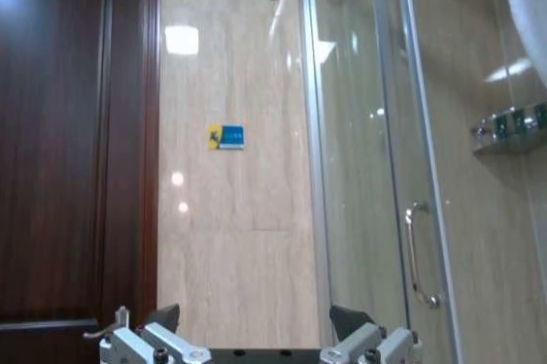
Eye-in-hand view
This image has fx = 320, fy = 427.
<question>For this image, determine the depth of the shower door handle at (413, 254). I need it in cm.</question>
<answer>61.7 centimeters.</answer>
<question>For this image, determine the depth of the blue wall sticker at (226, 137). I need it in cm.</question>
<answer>104.9 centimeters.</answer>
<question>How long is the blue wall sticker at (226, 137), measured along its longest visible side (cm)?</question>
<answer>11.5 centimeters.</answer>
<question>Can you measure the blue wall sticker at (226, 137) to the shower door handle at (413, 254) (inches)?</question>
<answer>24.6 inches.</answer>
